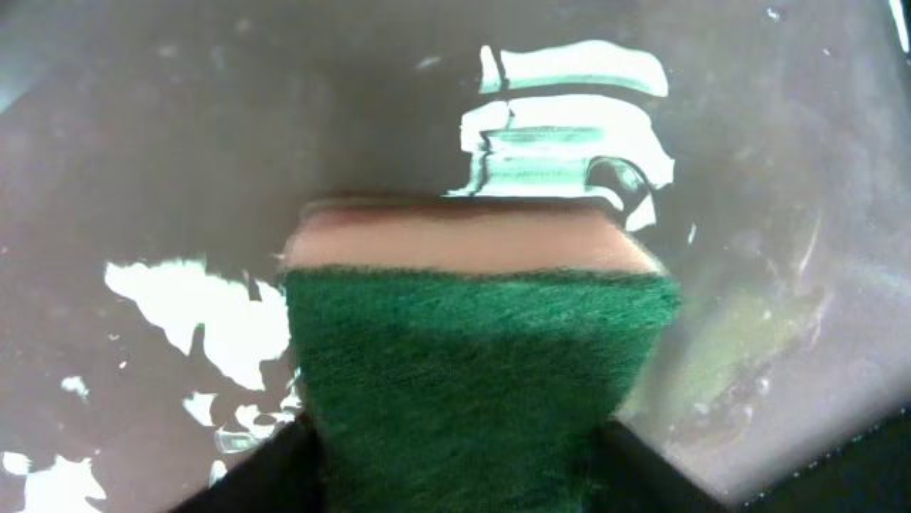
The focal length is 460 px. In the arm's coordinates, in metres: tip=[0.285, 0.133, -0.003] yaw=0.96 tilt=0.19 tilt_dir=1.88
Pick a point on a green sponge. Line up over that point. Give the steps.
Green sponge: pixel (470, 369)
Going straight down, the gripper lands at: (452, 421)
Offset right in the image ≈ 0.000 m
Offset up in the image ≈ 0.022 m
Image right, in the arm's axes = (cos(yaw), sin(yaw)) = (cos(0.96), sin(0.96)) = (0.574, 0.819)
Image up, in the arm's axes = (-sin(yaw), cos(yaw)) = (-0.819, 0.574)
Move = offset right · image right + offset up · image up = 0.000 · (0.574, 0.819) + 0.022 · (-0.819, 0.574) = (-0.018, 0.013) m
Target = tip + move = (0.285, 0.133) + (-0.018, 0.013) = (0.267, 0.146) m
Length of the move = √((-0.018)² + 0.013²) = 0.022 m
Lined up before the move (within 0.02 m)? 0.022 ≥ 0.02, so no
